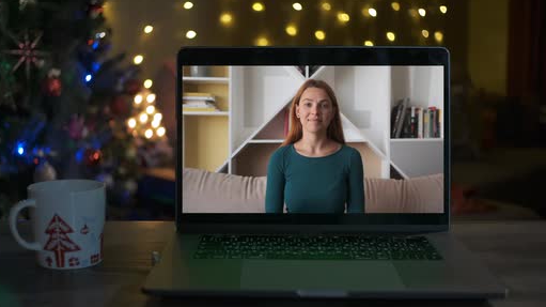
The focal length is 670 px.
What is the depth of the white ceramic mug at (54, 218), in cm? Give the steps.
Opposite edges: (8, 223), (105, 223)
Real size ≈ 10.8 cm
Size in pixels = 105 - 8 = 97 px
Distance from the camera = focal length * real size / size in pixels = 670 * 10.8 / 97 = 74.6 cm
